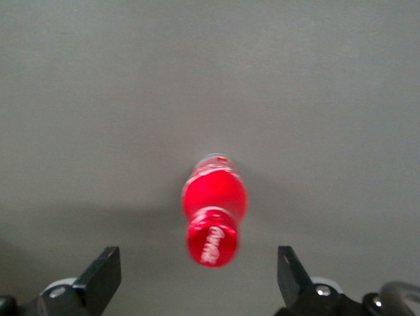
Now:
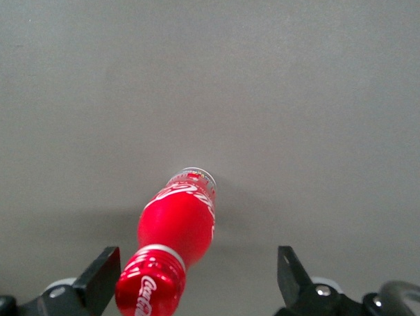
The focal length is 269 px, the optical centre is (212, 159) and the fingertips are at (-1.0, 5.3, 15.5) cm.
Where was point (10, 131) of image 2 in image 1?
[49, 112]
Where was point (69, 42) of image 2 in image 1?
[110, 32]
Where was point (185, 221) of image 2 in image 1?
[229, 192]
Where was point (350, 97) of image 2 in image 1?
[364, 97]
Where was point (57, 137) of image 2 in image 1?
[93, 120]
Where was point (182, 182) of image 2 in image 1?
[216, 163]
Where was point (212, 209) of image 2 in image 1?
[243, 187]
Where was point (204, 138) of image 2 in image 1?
[230, 128]
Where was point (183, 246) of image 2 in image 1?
[233, 209]
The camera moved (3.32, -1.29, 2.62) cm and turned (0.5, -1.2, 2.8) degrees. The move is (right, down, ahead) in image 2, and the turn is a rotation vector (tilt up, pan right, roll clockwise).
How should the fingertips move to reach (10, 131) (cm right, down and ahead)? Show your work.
Same point in image 1: (49, 112)
Lens distortion: small
Corrected for the turn = (49, 112) rotated by (-0.5, 1.2, -2.8) degrees = (55, 123)
Shift in x = 55 - 10 = 45 px
Pixels from centre = 55 - 212 = -157 px
Depth = (focal length * move right - pixels from centre * move ahead) / shift = (269 * 3.32 - (-157) * 2.62) / 45 = (893.08 - (-411.34)) / 45 = 1304.42 / 45 = 29.0 cm
Right of the camera ≈ -22.2 cm
Down from the camera ≈ -3.0 cm
From the fingertips = (right, down, depth) - fingertips = (-22.2, -3.0, 29.0) - (-1.0, 5.3, 15.5) = (-21.2, -8.3, 13.5) cm
Is that point where the fingertips would close? no
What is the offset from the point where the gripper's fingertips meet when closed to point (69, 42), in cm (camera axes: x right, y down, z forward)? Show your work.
Same point in image 1: (110, 32)
Lens distortion: small
Corrected for the turn = (110, 32) rotated by (-0.5, 1.2, -2.8) degrees = (111, 41)
Shift in x = 111 - 69 = 42 px
Pixels from centre = 111 - 212 = -101 px
Depth = (focal length * move right - pixels from centre * move ahead) / shift = (269 * 3.32 - (-101) * 2.62) / 42 = (893.08 - (-264.62)) / 42 = 1157.7 / 42 = 27.6 cm
Right of the camera ≈ -15.0 cm
Down from the camera ≈ -12.2 cm
From the fingertips = (right, down, depth) - fingertips = (-15.0, -12.2, 27.6) - (-1.0, 5.3, 15.5) = (-14.0, -17.5, 12.1) cm
Is that point where the fingertips would close? no
